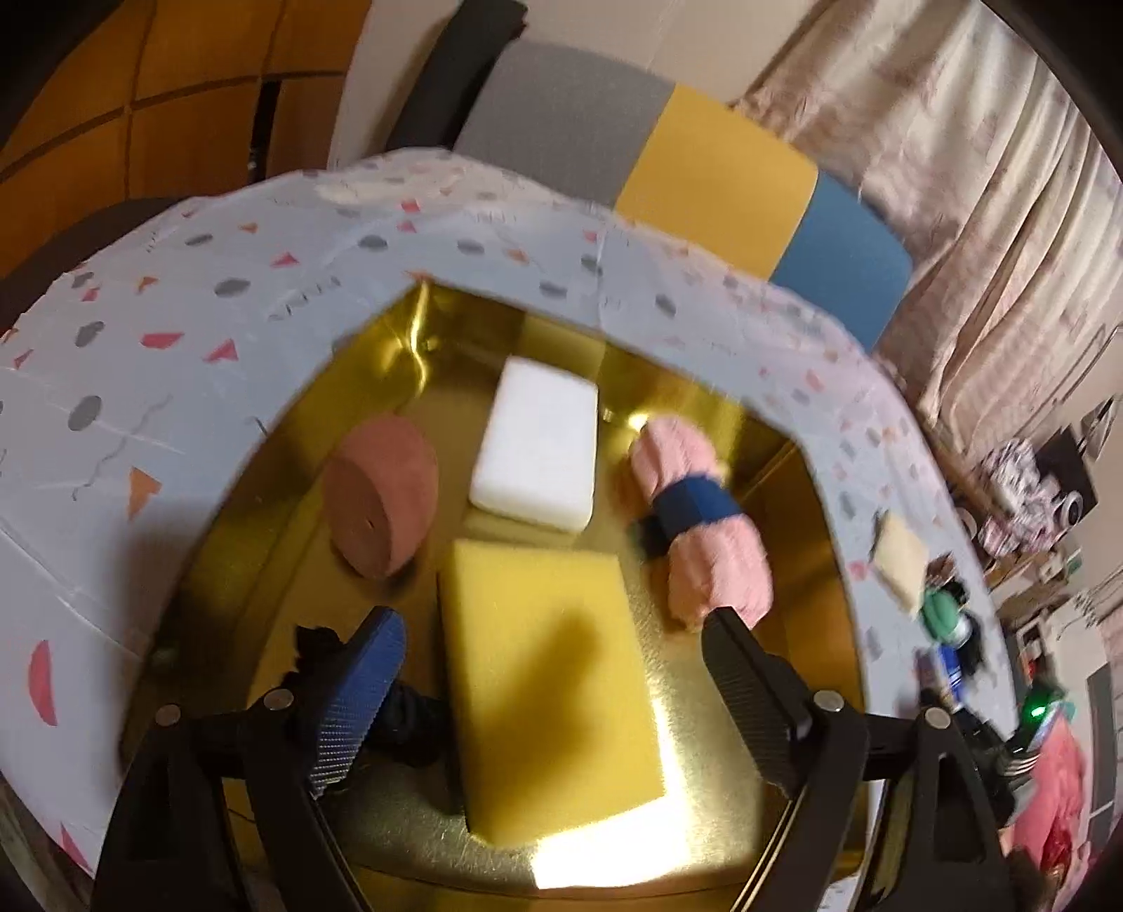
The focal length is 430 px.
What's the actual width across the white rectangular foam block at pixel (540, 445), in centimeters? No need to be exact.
That'd be about 6 centimeters.
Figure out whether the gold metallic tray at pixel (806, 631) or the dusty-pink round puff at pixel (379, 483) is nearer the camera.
The dusty-pink round puff is in front.
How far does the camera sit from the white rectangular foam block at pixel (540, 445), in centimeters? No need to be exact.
About 21 centimeters.
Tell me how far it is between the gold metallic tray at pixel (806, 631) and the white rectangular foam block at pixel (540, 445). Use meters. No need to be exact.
It comes to 0.18 meters.
